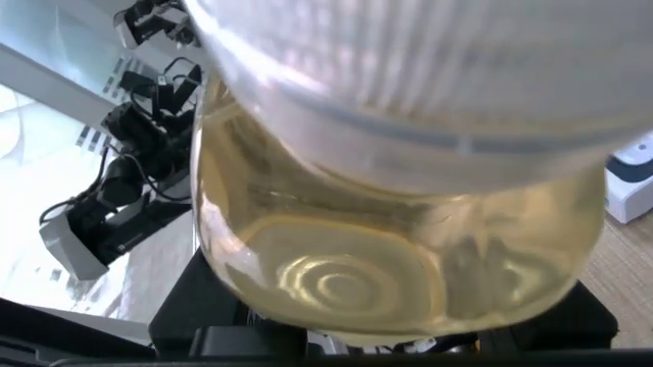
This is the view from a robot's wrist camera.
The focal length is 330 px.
The point at (611, 237) closer than 7.2 inches to the lens? (yes/no)
No
20 inches: is the point at (635, 205) farther than that from the camera? (yes/no)
No
